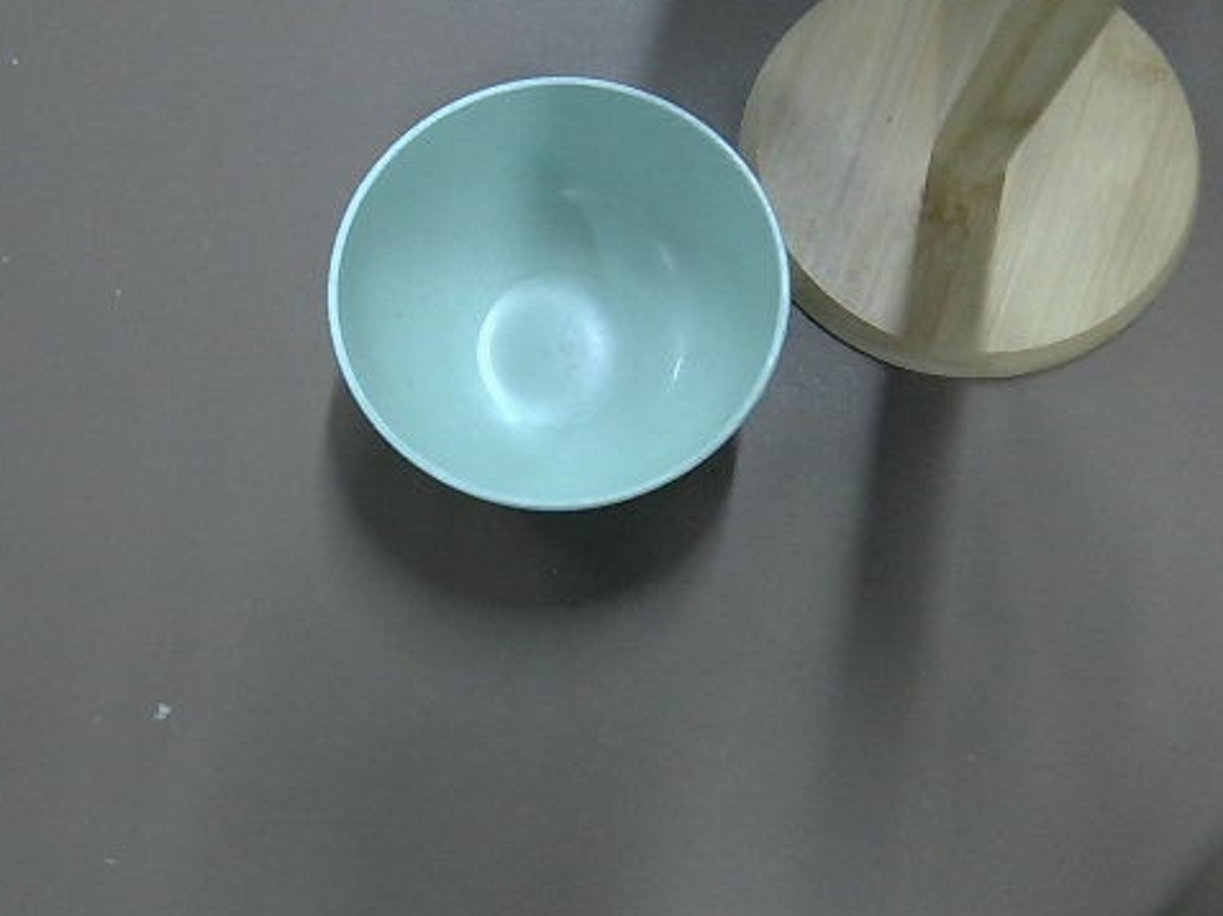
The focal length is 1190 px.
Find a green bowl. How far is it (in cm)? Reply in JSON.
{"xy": [560, 291], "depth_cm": 39.2}
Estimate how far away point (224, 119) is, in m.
0.425
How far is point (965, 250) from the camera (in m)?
0.383
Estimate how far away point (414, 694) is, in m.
0.378
